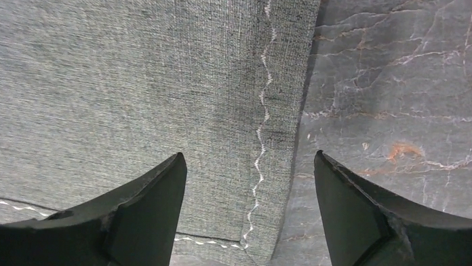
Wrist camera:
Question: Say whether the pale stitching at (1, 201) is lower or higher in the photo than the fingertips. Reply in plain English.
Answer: The pale stitching at (1, 201) is lower in the photo.

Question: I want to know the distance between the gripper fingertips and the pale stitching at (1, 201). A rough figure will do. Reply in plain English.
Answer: Around 0.22 meters to the pale stitching at (1, 201).

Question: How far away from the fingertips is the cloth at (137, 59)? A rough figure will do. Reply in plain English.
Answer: The fingertips are 0.08 meters from the cloth.

